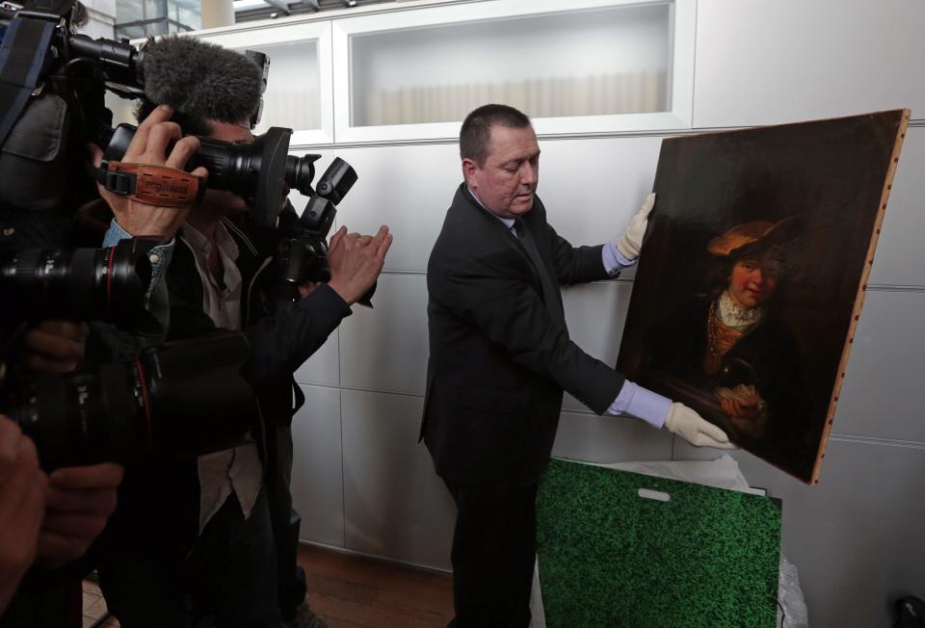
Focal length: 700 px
(1) Length of the painting's wooden frame edge at pixel (859, 294) (longest side)? No need to be exact.
Solution: approximately 0.7 metres
(2) Tell me the distance from the viewpoint to the man's white glove at pixel (695, 428). No need to be exact.
Solution: approximately 1.5 metres
(3) If I'm looking through this camera, how far away is the painting's wooden frame edge at pixel (859, 294)? No need to be exact.
Solution: approximately 1.2 metres
(4) Distance between the painting's wooden frame edge at pixel (859, 294) and the man's white glove at pixel (695, 428) please
No need to be exact.
Solution: approximately 0.5 metres
